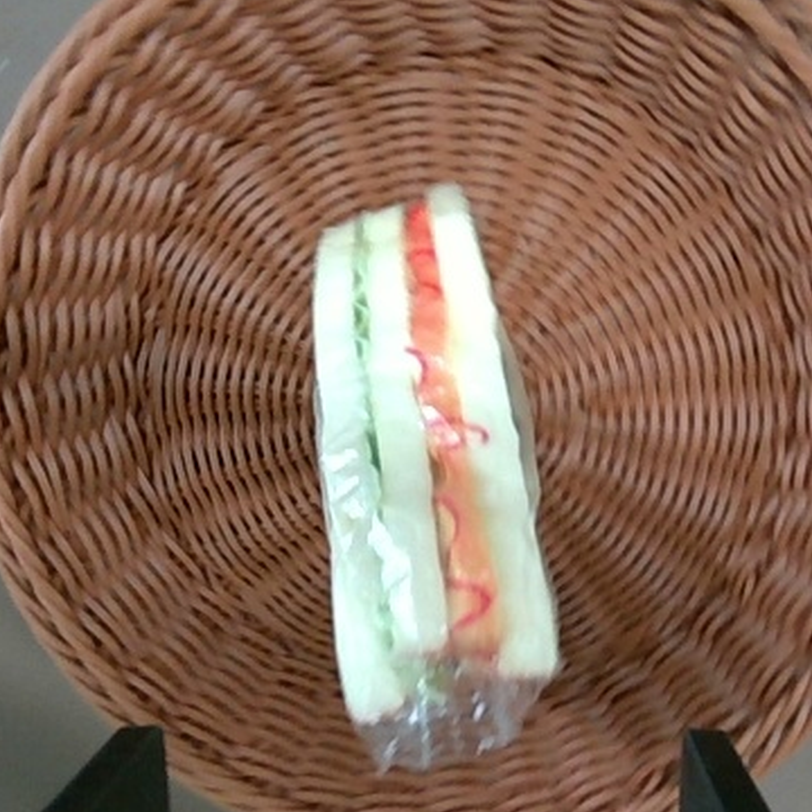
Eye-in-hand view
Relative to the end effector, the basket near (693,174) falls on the right.
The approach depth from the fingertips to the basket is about 14 cm.
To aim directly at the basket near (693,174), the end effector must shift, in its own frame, up.
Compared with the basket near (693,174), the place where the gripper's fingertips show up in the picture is lower.
